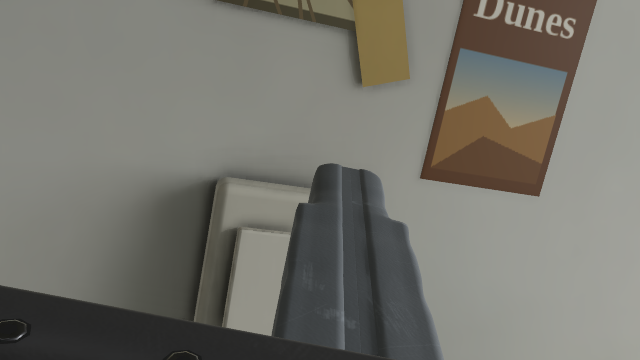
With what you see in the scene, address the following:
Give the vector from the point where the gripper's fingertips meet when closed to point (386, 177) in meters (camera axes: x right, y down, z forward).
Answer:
(0.035, -0.008, 0.166)

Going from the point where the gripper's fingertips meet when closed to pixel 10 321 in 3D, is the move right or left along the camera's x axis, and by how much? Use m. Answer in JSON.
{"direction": "left", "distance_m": 0.044}

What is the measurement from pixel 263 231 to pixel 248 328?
5.7cm

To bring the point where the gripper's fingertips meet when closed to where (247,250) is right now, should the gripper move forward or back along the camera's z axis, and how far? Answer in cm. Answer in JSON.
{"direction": "forward", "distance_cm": 12.4}

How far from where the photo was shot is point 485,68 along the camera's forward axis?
347mm

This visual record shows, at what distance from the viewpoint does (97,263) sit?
1.059ft

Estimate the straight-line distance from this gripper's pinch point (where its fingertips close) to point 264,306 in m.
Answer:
0.15

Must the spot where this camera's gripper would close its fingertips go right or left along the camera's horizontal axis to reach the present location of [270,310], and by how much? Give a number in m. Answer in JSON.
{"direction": "left", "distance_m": 0.036}

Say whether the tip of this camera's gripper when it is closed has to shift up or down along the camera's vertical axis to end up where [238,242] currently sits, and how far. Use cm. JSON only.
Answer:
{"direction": "down", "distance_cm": 2.8}

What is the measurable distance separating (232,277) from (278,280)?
2.6 centimetres

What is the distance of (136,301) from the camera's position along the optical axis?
13.15 inches

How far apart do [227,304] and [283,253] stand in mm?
42

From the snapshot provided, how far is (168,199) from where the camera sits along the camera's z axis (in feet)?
1.06

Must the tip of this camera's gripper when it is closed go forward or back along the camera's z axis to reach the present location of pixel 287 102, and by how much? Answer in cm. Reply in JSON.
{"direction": "forward", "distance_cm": 13.9}

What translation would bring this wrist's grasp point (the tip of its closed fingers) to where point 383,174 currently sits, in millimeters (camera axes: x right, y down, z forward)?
(33, -10, 165)

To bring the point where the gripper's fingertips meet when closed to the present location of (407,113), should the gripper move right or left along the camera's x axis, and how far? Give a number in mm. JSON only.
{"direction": "right", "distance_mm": 47}

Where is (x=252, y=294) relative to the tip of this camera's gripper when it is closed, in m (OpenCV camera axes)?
(-0.045, 0.058, 0.128)

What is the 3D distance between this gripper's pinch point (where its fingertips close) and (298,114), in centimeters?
15.1

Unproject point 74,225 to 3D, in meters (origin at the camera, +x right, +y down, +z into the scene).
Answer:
(-0.139, 0.026, 0.314)

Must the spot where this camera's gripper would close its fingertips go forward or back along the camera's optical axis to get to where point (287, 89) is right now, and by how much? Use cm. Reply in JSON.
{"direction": "forward", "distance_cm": 13.7}
